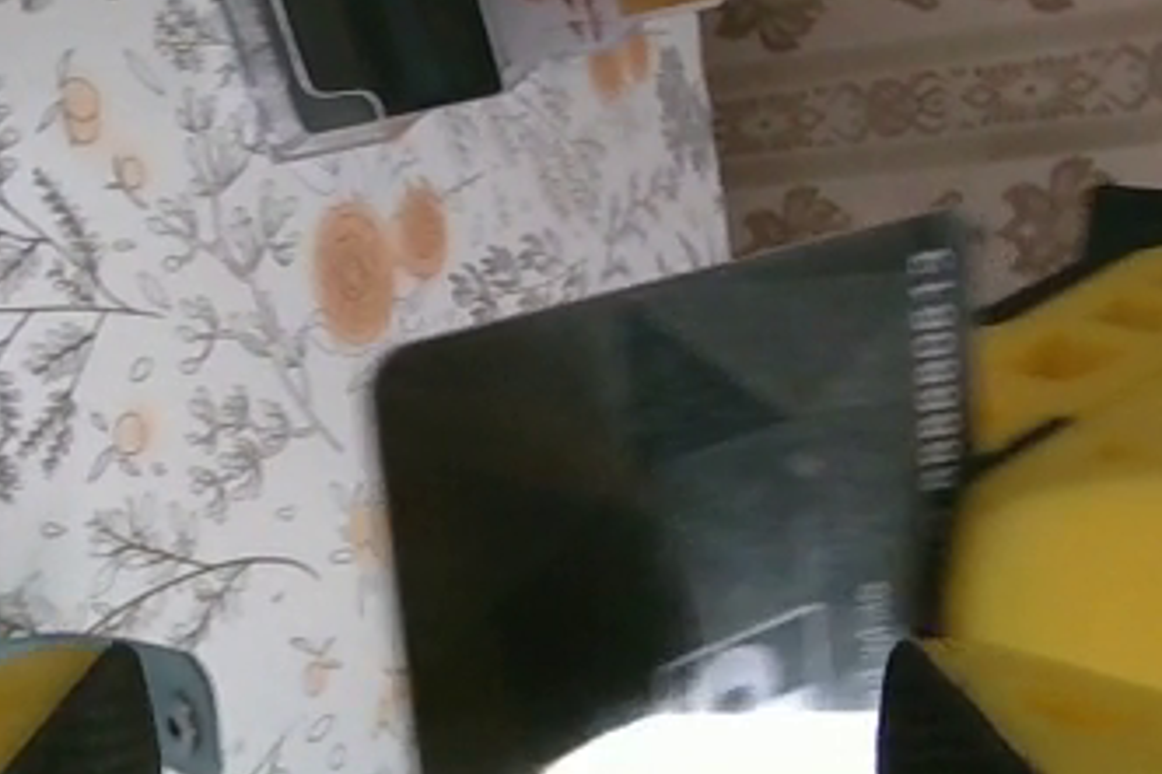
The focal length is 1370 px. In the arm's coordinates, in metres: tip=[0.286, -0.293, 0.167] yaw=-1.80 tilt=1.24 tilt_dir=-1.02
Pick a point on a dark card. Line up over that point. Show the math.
Dark card: pixel (670, 660)
Where the gripper would land: (446, 703)
Gap right in the picture ≈ 0.014 m
Gap up in the picture ≈ 0.002 m
Picture right, in the arm's axes = (cos(yaw), sin(yaw)) = (cos(-1.80), sin(-1.80)) = (-0.227, -0.974)
Picture up, in the arm's axes = (-sin(yaw), cos(yaw)) = (0.974, -0.227)
Move = gap right × picture right + gap up × picture up = 0.014 × (-0.227, -0.974) + 0.002 × (0.974, -0.227) = (-0.001, -0.014) m
Target = tip + move = (0.286, -0.293) + (-0.001, -0.014) = (0.285, -0.307) m
Length of the move = √((-0.001)² + (-0.014)²) = 0.014 m
Lined up to begin with (within 0.02 m)? 0.014 < 0.02, so yes
